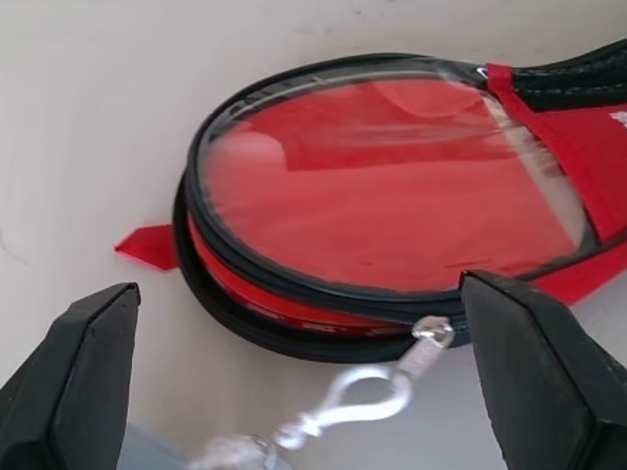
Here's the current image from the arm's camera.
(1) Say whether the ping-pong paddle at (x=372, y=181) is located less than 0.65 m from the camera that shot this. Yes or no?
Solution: Yes.
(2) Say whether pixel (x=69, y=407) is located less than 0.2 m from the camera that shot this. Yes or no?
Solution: Yes.
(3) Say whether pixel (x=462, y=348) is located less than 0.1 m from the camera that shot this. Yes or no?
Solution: No.
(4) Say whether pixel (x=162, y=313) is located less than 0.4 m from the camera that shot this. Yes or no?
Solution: Yes.
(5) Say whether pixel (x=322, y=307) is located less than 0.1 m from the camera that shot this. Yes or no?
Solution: No.
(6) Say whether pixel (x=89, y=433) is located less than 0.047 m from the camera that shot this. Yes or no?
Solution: No.
